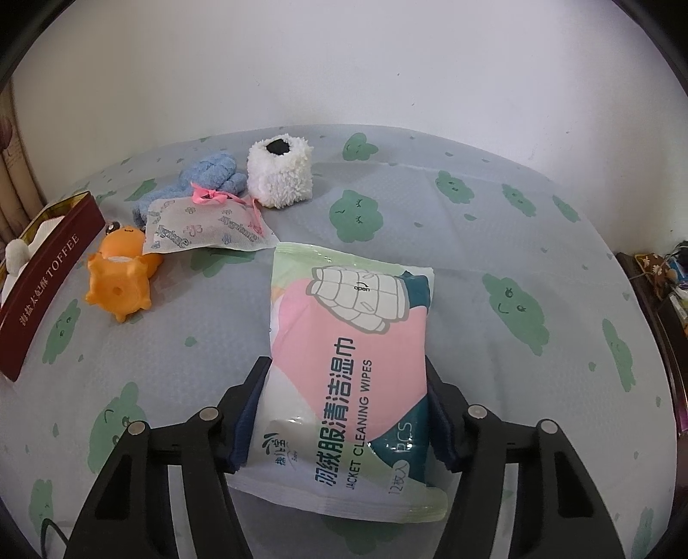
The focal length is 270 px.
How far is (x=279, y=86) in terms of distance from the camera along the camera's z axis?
29.2 cm

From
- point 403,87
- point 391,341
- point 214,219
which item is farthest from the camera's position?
point 403,87

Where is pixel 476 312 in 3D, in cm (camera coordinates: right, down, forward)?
(8.3, 1.2, 14.8)

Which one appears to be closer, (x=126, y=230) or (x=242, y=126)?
(x=126, y=230)

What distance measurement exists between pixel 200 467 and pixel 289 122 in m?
0.421

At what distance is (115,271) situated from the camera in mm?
115

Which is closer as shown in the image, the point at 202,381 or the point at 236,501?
the point at 236,501

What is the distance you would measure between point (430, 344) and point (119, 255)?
0.667ft

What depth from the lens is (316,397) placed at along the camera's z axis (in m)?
0.086

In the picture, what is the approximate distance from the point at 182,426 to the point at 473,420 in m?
0.090

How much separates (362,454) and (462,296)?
119mm

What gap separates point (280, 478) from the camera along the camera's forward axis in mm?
72

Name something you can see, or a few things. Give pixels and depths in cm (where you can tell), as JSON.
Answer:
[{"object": "toffee tin", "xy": [47, 280]}, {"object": "plain white wall", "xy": [344, 65], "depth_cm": 26.3}, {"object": "wipes pack", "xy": [348, 365], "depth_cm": 9.3}]

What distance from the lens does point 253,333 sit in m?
0.139

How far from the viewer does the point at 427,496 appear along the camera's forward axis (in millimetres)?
71

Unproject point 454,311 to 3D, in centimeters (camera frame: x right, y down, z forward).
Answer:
(6.7, 1.1, 14.9)

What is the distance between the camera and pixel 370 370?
0.304 feet

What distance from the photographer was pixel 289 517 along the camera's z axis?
0.080 metres
